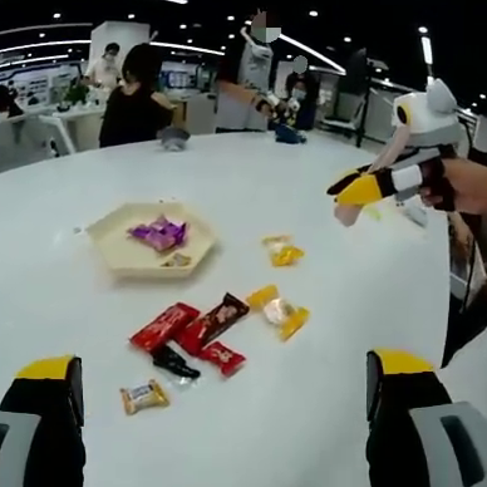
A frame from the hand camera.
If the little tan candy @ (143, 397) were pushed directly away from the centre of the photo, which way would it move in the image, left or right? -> left
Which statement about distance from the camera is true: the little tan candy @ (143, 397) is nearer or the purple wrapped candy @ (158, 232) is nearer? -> the little tan candy is nearer
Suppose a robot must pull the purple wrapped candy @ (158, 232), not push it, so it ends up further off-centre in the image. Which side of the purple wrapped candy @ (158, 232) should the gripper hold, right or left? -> left
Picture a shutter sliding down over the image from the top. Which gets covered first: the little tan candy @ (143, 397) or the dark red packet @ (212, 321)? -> the dark red packet
